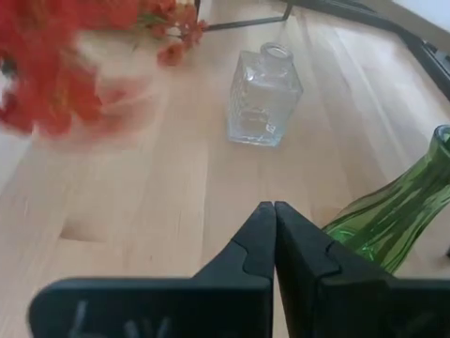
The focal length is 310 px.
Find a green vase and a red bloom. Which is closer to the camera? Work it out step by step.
Green vase: at (378, 226), depth: about 20.3 cm
Red bloom: at (170, 56), depth: about 36.4 cm
Depths: 20.3 < 36.4
Closer to the camera: green vase
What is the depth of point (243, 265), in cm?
6.4
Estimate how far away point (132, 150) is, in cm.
25.8
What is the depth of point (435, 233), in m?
0.287
